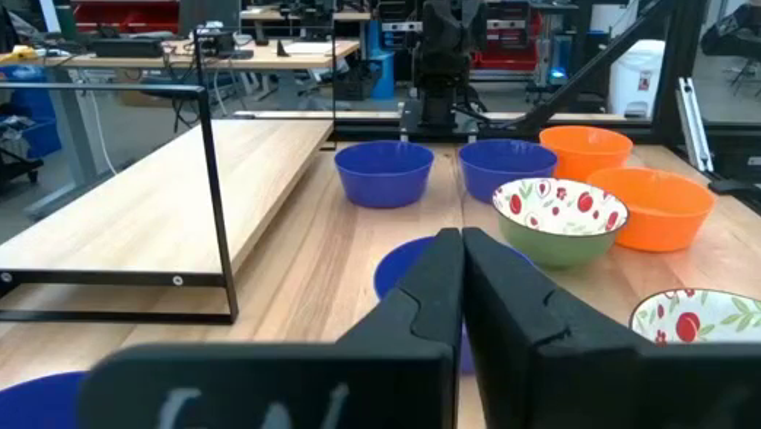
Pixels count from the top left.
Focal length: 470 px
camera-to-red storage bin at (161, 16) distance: 3550 millimeters
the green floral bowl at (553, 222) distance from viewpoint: 481 millimeters
